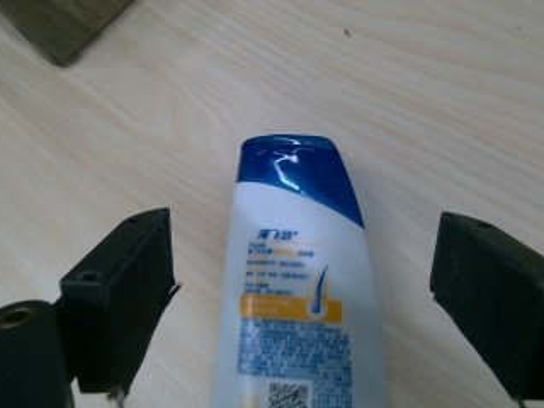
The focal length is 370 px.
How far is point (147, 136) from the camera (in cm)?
19.5
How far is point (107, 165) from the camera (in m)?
0.192
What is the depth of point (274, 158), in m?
0.144
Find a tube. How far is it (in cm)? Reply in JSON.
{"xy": [300, 351], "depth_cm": 12.0}
